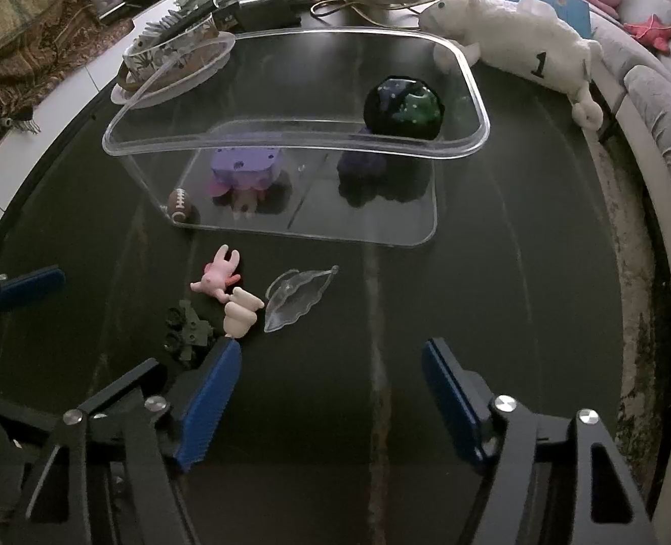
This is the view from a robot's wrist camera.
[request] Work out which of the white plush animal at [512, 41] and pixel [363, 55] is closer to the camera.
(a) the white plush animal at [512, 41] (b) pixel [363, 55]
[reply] (b) pixel [363, 55]
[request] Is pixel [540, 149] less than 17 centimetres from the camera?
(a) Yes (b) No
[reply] (b) No
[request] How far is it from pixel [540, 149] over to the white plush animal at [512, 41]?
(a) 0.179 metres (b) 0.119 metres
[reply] (a) 0.179 metres
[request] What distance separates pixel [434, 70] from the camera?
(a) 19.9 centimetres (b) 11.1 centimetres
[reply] (a) 19.9 centimetres
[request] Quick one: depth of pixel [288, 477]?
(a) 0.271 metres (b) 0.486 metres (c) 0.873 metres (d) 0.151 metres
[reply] (d) 0.151 metres
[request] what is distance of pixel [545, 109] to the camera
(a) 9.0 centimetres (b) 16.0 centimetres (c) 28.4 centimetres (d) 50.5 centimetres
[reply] (c) 28.4 centimetres
